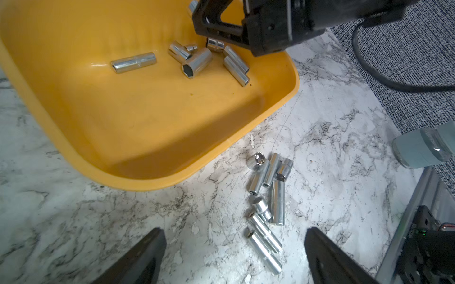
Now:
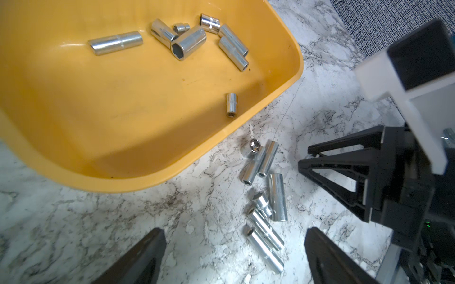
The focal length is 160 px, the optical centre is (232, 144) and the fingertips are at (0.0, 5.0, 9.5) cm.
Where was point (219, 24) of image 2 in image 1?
[223, 45]
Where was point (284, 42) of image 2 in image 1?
[282, 60]
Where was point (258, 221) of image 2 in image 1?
[258, 225]
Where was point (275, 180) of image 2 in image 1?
[275, 187]
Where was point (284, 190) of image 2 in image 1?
[283, 196]
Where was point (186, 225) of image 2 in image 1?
[192, 226]
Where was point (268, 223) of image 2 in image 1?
[267, 227]
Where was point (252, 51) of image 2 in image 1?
[253, 68]
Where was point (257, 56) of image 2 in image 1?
[257, 73]
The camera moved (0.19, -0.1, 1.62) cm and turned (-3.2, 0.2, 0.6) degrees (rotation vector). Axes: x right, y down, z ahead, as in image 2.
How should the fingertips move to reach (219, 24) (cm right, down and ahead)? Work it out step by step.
Match in image 1: (223, 45)
Lens distortion: small
Corrected for the turn = (223, 45) rotated by (3.2, -0.2, -0.6) degrees = (221, 32)
Disparity in y = 32 - 24 = 8 px, too small to triangulate
Estimated depth ≈ 21.0 cm
Right of the camera ≈ -1.7 cm
Down from the camera ≈ -14.7 cm
From the fingertips = (right, down, depth) - fingertips = (-1.7, -14.7, 21.0) - (0.0, 5.0, 9.5) = (-1.7, -19.7, 11.5) cm
Between the fingers? no
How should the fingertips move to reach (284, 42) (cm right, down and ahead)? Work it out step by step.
Match in image 1: (282, 60)
Lens distortion: small
Corrected for the turn = (282, 60) rotated by (3.2, -0.2, -0.6) degrees = (282, 48)
Disparity in y = 48 - 42 = 6 px, too small to triangulate
Estimated depth ≈ 18.7 cm
Right of the camera ≈ 6.1 cm
Down from the camera ≈ -11.1 cm
From the fingertips = (right, down, depth) - fingertips = (6.1, -11.1, 18.7) - (0.0, 5.0, 9.5) = (6.1, -16.1, 9.2) cm
Between the fingers? no
